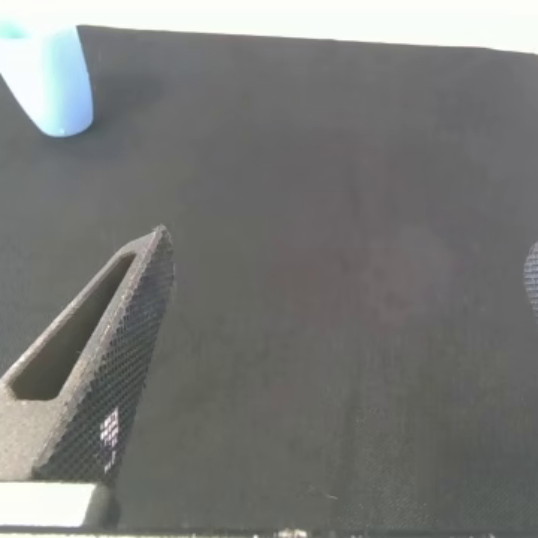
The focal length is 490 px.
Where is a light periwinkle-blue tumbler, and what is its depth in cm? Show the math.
Pixel: (35, 51)
Endpoints: (11, 87), (81, 47)
Apparent size = sqrt((81 - 11)**2 + (87 - 47)**2) = 81 px
Real size ~ 7.2 cm
Depth = focal length * real size / apparent size = 490 * 7.2 / 81 = 43.6 cm
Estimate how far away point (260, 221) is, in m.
0.410
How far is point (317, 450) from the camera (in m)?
0.289
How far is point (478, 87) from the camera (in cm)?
56.8
